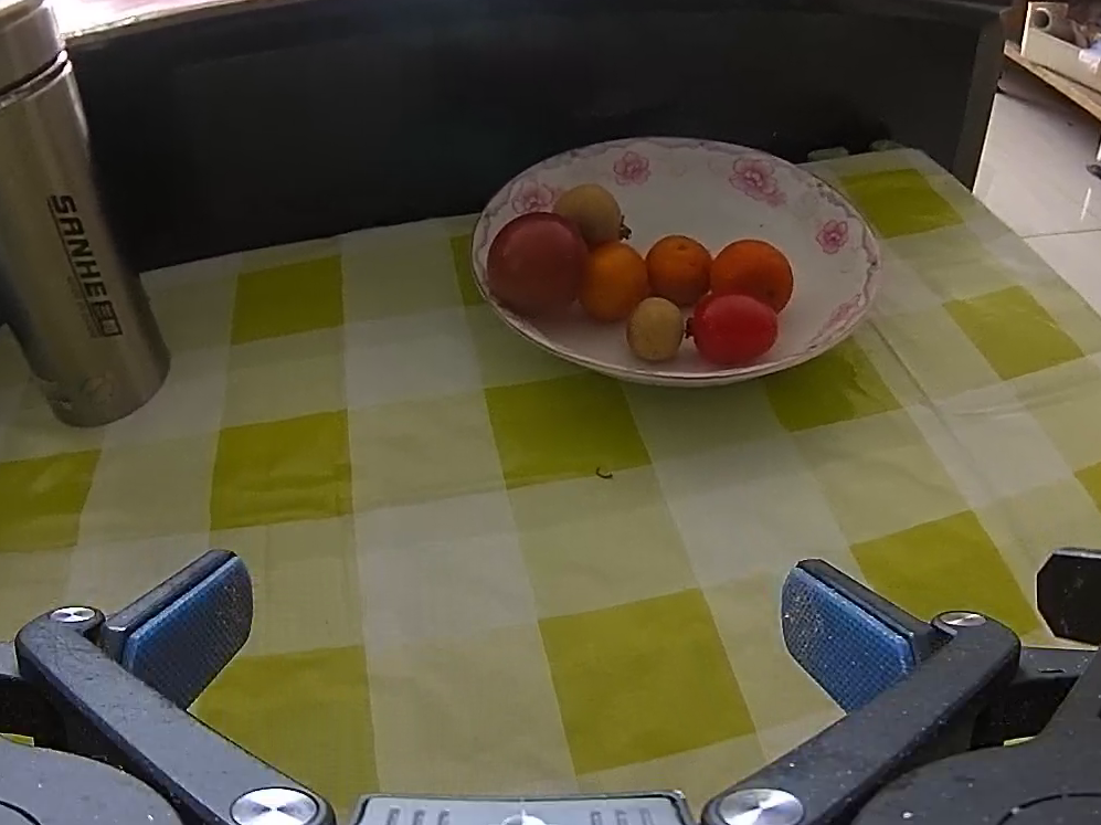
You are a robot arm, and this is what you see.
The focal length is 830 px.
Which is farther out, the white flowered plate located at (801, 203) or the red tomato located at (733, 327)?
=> The white flowered plate.
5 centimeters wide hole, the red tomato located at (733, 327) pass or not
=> Yes.
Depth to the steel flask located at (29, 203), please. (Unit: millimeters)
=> I'd estimate 268 millimeters.
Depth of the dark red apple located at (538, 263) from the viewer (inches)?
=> That's 12.8 inches.
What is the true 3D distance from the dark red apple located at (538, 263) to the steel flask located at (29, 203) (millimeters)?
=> Somewhere around 202 millimeters.
